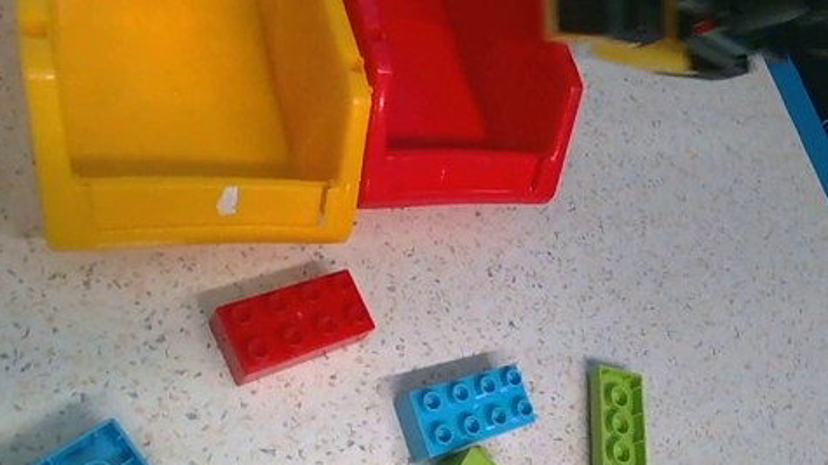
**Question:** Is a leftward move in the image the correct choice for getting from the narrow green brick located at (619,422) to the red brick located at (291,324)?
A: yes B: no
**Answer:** A

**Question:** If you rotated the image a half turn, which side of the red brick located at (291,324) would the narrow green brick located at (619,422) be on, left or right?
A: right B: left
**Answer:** B

